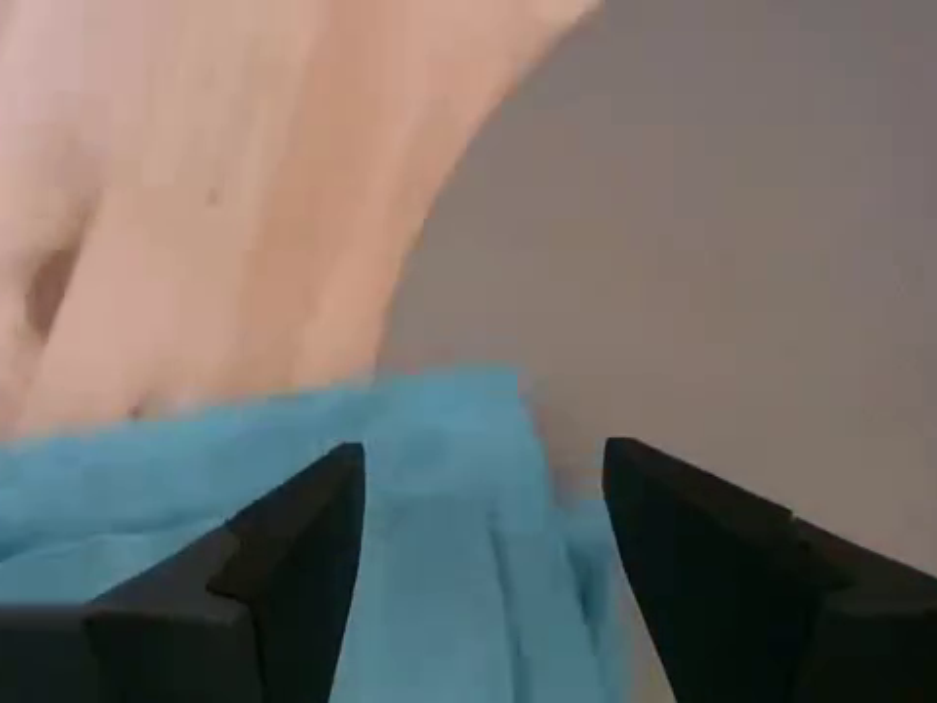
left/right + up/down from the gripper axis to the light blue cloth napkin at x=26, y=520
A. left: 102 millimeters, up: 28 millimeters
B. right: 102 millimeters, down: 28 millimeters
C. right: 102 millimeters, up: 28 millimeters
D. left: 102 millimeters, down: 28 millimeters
D
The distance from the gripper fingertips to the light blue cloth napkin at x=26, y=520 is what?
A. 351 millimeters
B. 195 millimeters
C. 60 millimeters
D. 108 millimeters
D
